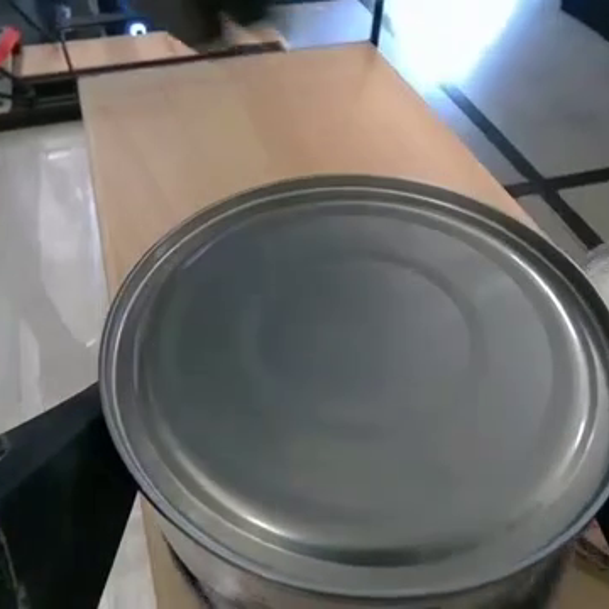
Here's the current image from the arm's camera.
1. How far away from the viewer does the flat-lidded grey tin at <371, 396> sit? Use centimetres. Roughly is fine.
9
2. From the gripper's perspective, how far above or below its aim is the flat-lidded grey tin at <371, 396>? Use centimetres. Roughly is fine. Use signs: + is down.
-1
